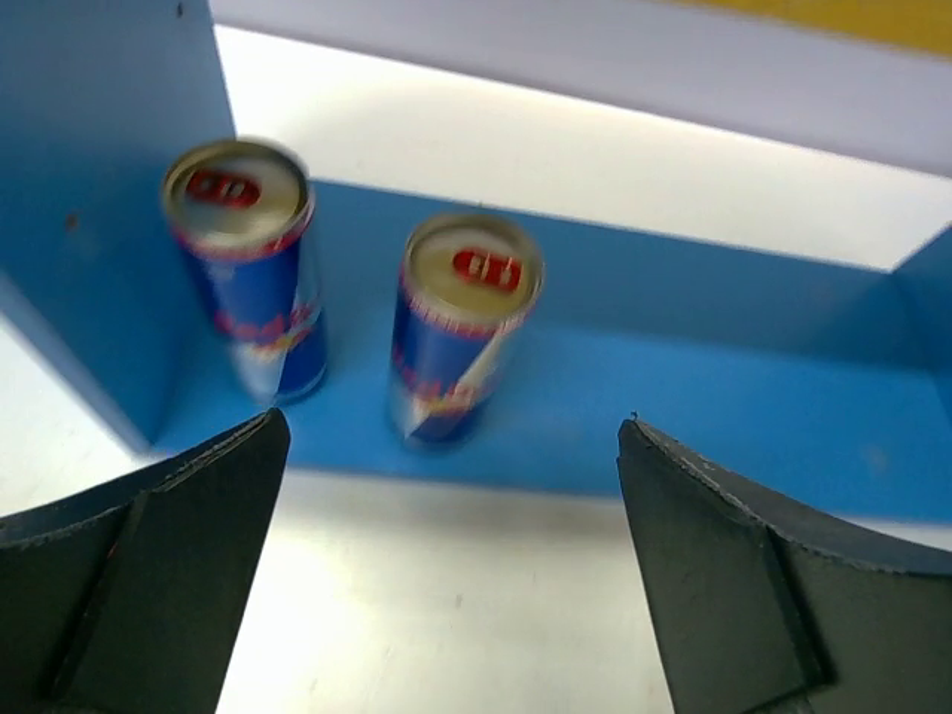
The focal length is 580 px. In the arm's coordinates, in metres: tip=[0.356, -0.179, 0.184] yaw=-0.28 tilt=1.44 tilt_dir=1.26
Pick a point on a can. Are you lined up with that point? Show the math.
Can: pixel (240, 201)
Spot straight below the gripper: (390, 568)
Error right in the image ~ -0.074 m
Error up in the image ~ 0.090 m
Image right, in the arm's axes = (cos(yaw), sin(yaw)) = (cos(-0.28), sin(-0.28)) = (0.961, -0.276)
Image up, in the arm's axes = (-sin(yaw), cos(yaw)) = (0.276, 0.961)
Move = error right * image right + error up * image up = -0.074 * (0.961, -0.276) + 0.090 * (0.276, 0.961) = (-0.046, 0.107) m
New position = tip + move = (0.356, -0.179) + (-0.046, 0.107) = (0.310, -0.072) m
Length of the move = sqrt((-0.046)**2 + 0.107**2) = 0.116 m
Lined up (within 0.02 m)? 0.116 >= 0.02, so no
